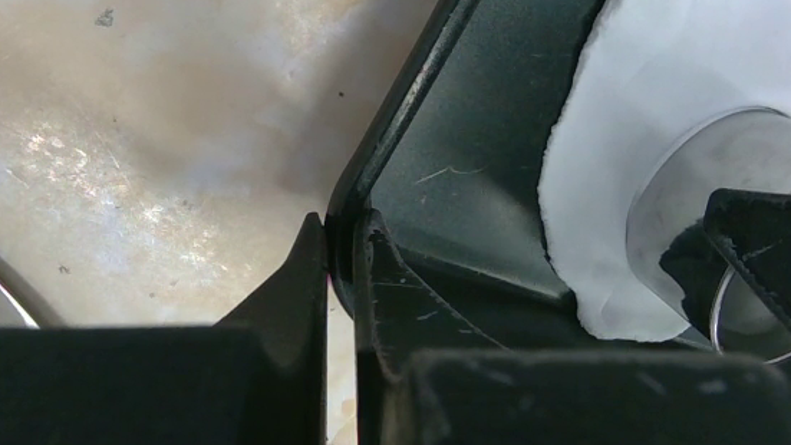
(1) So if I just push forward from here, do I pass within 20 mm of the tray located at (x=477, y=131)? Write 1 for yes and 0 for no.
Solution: 0
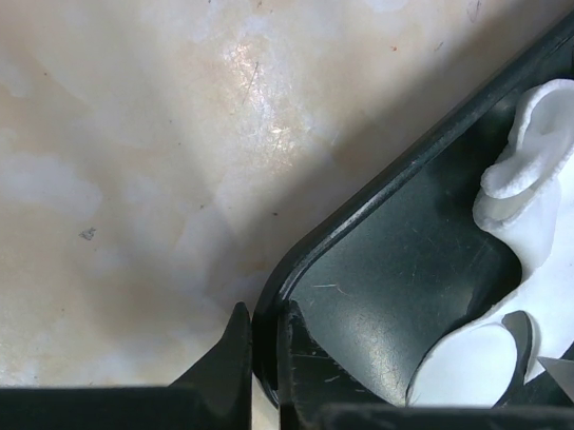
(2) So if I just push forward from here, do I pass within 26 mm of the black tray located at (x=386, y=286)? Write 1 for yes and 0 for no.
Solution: 0
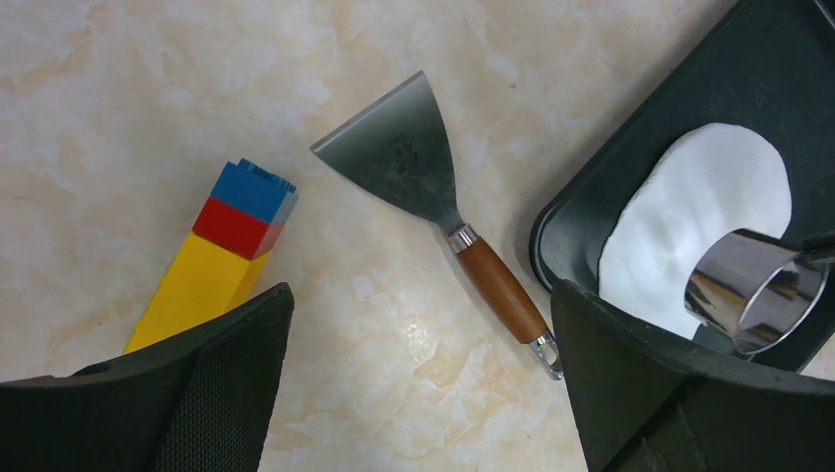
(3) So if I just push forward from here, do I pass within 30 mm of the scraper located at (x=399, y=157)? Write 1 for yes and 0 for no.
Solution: 0
